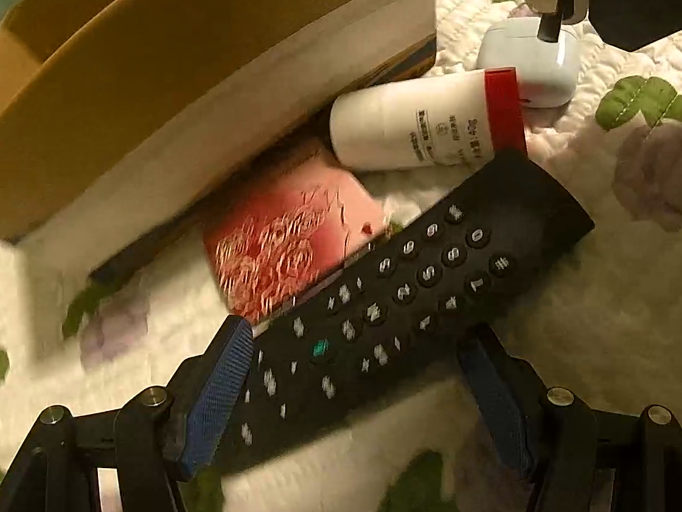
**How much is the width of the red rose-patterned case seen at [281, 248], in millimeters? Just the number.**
67

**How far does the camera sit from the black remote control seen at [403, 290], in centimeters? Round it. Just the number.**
11

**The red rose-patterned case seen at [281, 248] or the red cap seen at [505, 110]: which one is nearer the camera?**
red cap

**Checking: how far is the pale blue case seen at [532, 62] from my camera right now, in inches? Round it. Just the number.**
5

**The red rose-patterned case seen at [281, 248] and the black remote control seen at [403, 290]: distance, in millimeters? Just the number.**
50

